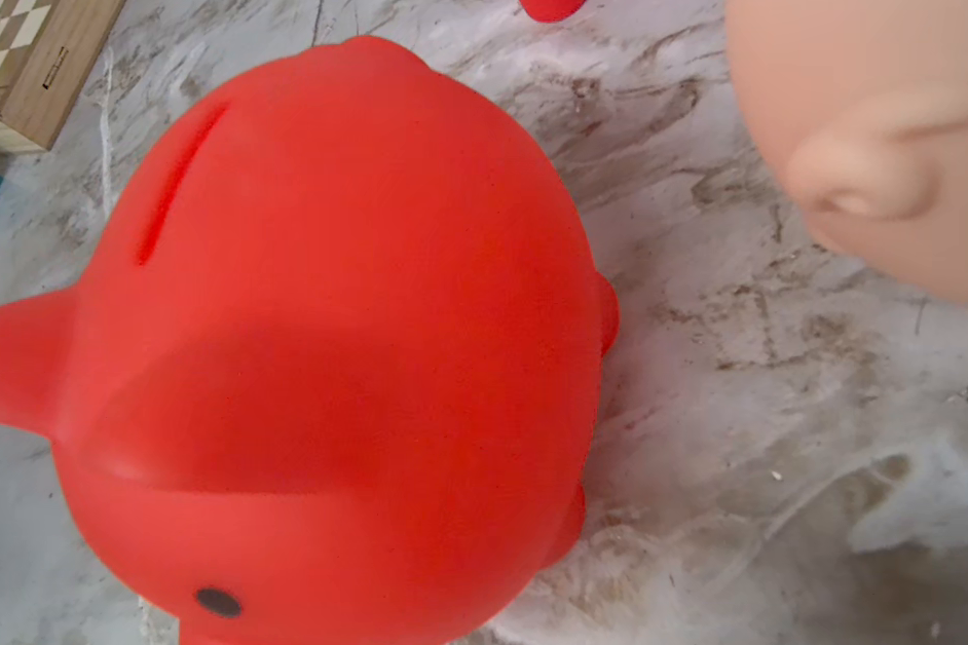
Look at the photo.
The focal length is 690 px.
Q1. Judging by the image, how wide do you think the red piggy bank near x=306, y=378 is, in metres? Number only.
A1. 0.100

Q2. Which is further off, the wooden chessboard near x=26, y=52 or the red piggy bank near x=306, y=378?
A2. wooden chessboard

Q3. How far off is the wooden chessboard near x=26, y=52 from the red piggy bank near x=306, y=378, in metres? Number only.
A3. 0.416

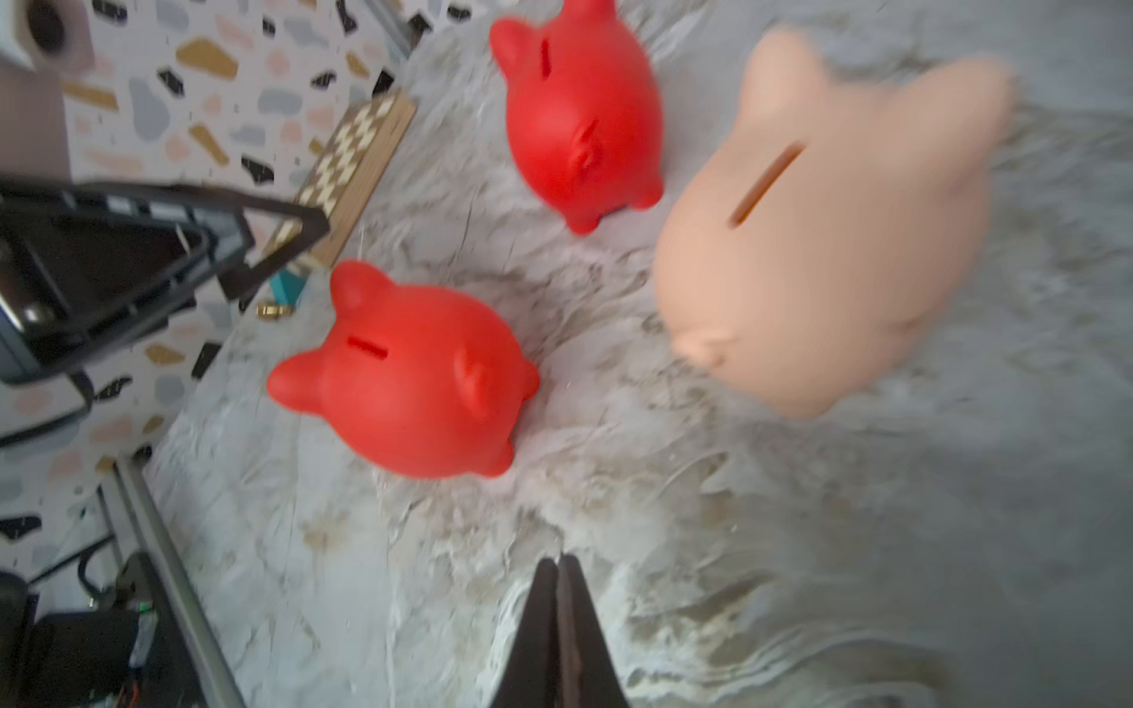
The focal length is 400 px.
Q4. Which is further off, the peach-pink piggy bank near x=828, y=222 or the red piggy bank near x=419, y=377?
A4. red piggy bank

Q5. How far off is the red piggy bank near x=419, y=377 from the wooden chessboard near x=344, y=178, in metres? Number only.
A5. 0.406

